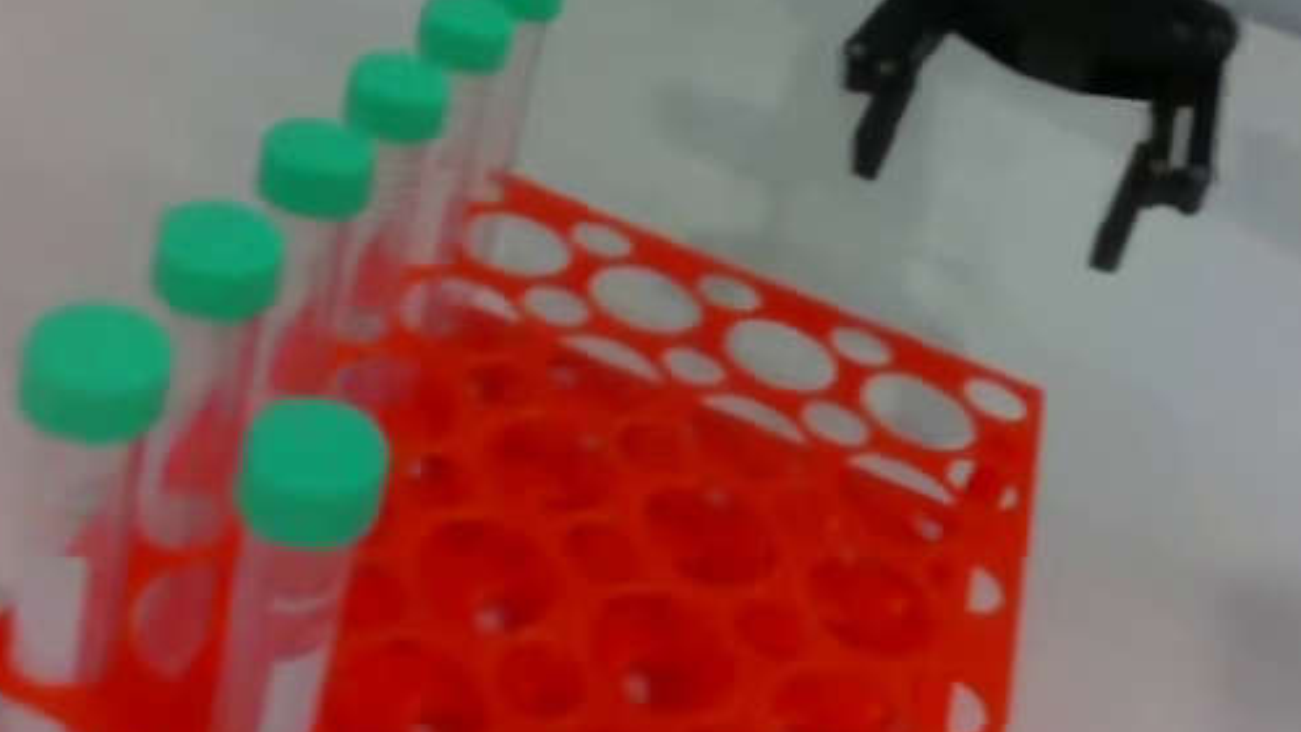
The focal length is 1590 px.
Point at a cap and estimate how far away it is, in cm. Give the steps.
Position in the image: (92, 356)
Opposite edges: (95, 304), (95, 445)
Span in pixels = 445 - 304 = 141 px
True span ~ 2.2 cm
Distance = focal length * true span / span in pixels = 1590 * 2.2 / 141 = 24.8 cm
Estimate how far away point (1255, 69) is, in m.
0.818
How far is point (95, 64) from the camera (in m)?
0.506
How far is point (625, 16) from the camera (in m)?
0.649
